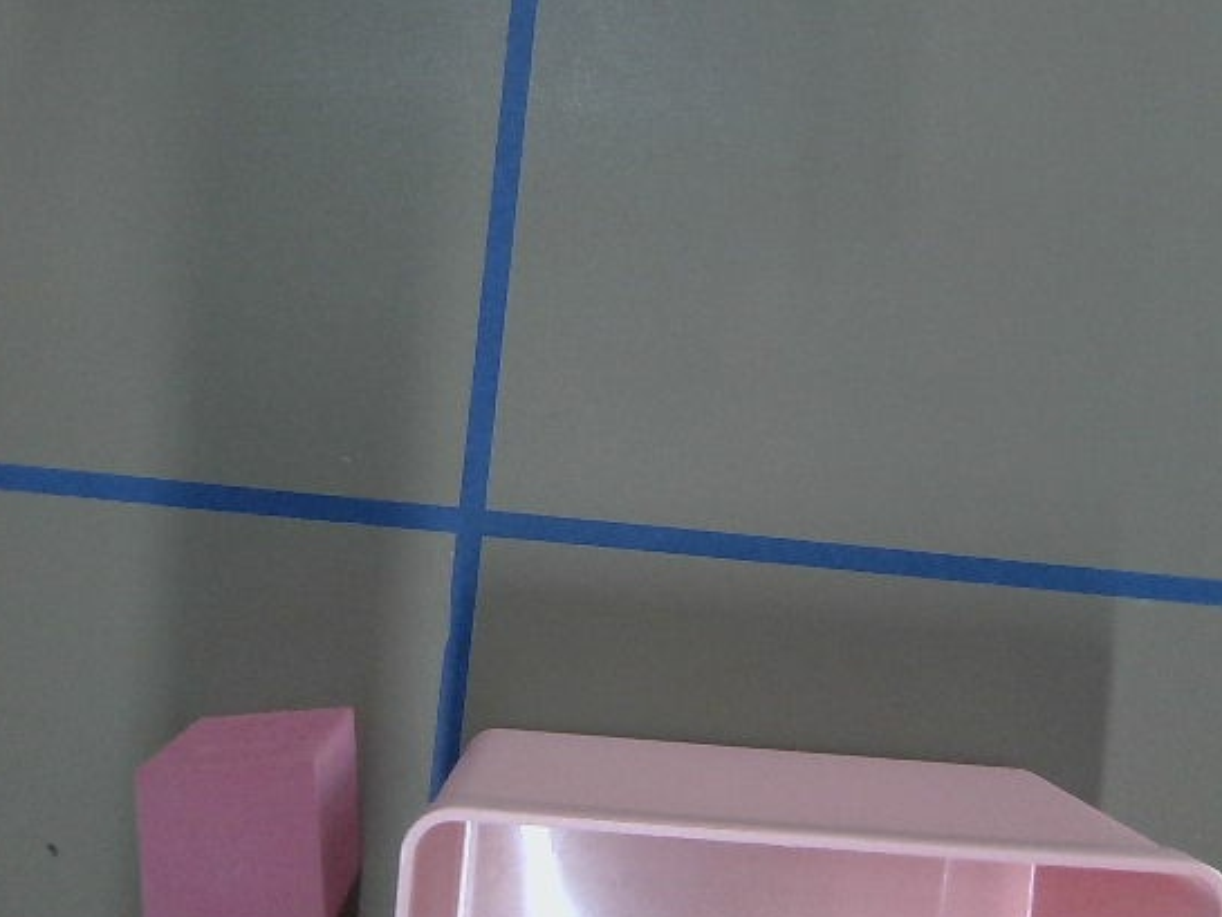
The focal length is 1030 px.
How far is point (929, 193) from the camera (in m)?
0.403
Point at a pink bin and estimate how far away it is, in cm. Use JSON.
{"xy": [628, 877], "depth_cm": 40.4}
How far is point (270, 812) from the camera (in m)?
0.340
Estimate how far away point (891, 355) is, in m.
0.404
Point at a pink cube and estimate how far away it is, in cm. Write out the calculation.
Location: (250, 832)
Opposite edges: (139, 834), (358, 823)
Size in pixels = √((358 - 139)² + (834 - 823)²) = 219 px
Real size ≈ 7.7 cm
Distance from the camera = focal length · real size / size in pixels = 1030 · 7.7 / 219 = 36.2 cm
